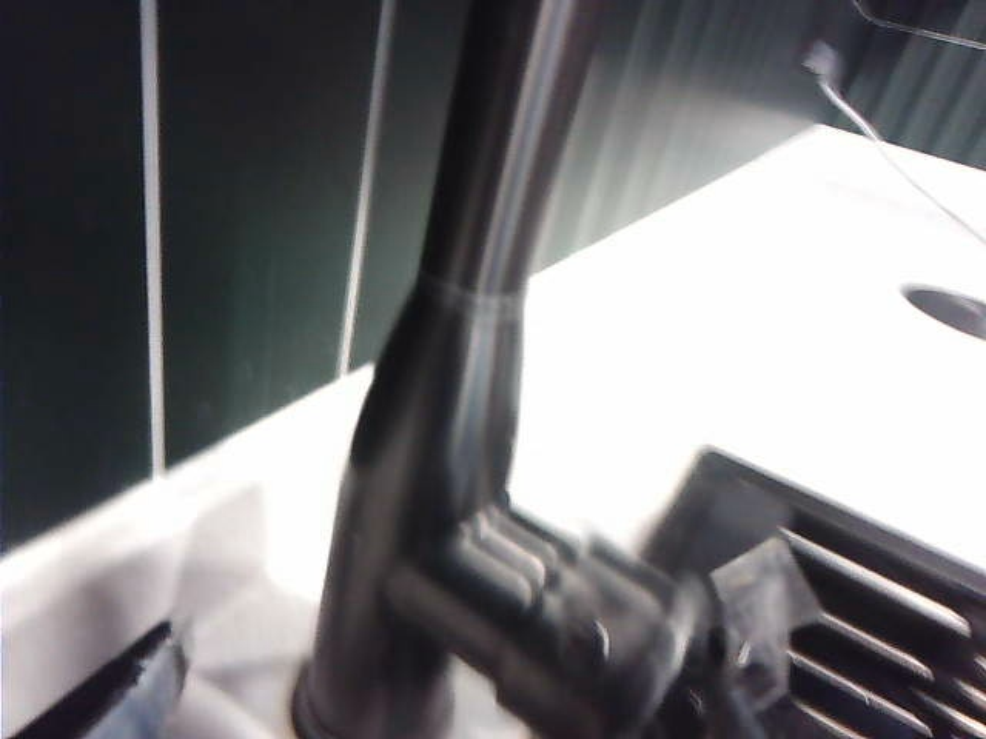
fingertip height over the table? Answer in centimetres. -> 12.1 cm
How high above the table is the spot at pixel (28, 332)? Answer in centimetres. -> 11.4 cm
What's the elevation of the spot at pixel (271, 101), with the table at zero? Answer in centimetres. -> 15.9 cm
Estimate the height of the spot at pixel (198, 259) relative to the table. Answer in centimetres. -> 12.1 cm
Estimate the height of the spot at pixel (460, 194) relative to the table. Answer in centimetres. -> 16.4 cm
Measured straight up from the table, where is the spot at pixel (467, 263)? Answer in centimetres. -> 15.2 cm
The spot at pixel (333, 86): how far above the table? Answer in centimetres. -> 16.2 cm
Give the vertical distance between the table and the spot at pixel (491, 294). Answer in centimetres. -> 14.6 cm
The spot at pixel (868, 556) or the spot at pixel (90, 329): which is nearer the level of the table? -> the spot at pixel (868, 556)
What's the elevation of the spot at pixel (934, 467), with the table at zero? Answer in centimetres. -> 0.0 cm
